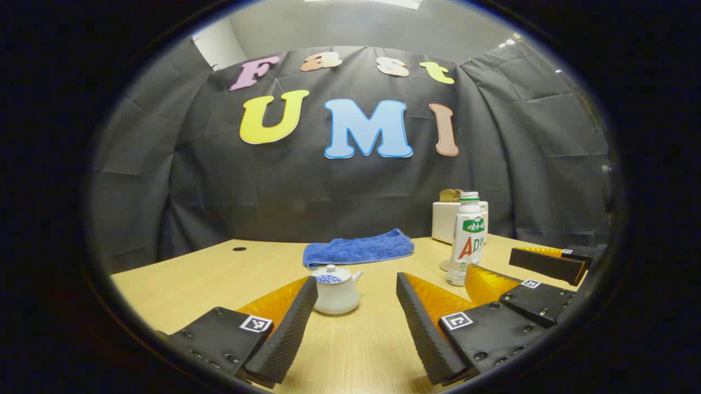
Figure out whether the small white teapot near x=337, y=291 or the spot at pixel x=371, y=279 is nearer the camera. The small white teapot near x=337, y=291
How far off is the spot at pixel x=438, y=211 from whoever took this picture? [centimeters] 62.0 centimeters
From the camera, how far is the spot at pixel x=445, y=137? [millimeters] 704 millimeters
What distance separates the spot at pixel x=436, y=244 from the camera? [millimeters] 586 millimeters
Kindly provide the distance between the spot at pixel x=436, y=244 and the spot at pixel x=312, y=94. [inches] 35.1 inches
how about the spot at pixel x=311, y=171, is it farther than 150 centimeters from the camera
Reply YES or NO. NO
